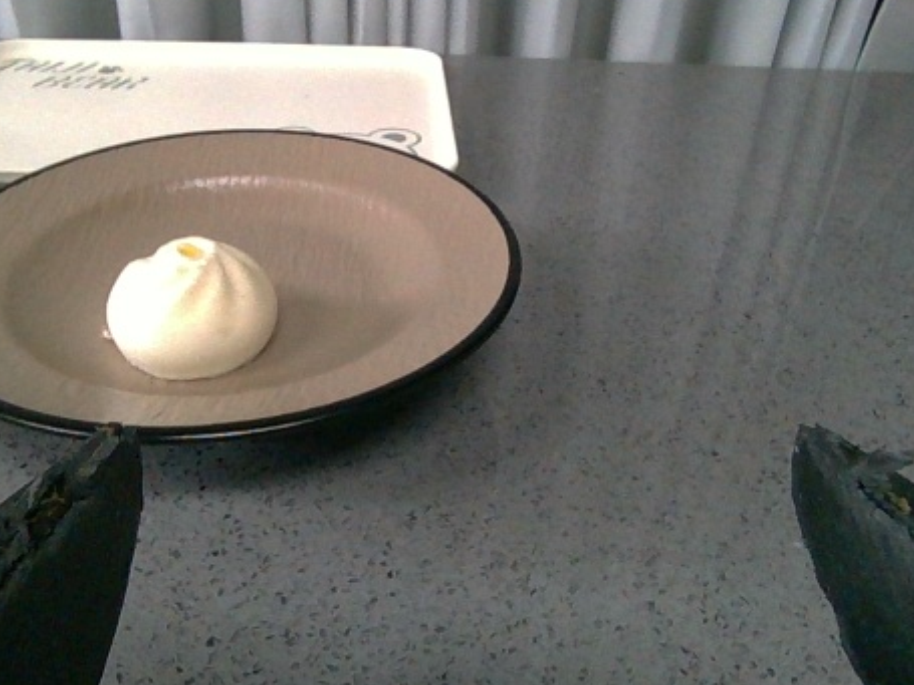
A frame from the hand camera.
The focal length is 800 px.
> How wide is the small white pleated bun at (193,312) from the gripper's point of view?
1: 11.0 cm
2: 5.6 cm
2
